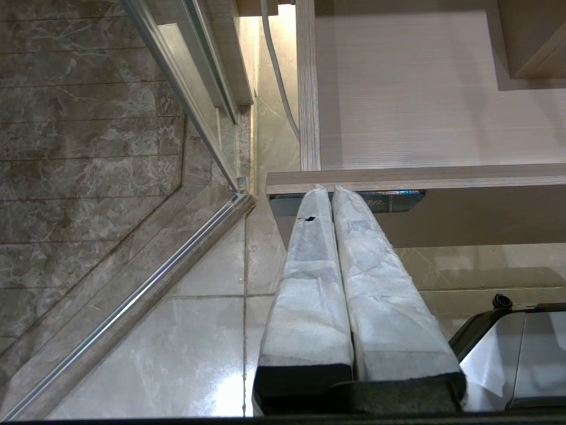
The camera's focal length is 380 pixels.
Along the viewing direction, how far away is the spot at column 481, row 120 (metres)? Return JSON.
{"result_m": 0.435}

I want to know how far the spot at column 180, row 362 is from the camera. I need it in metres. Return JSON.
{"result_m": 0.606}

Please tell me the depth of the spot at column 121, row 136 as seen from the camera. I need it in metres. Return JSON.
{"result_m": 0.711}

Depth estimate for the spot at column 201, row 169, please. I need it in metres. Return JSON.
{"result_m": 0.691}

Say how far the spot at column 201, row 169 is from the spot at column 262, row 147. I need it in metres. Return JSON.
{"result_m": 0.120}

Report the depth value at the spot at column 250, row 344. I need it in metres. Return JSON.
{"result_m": 0.612}

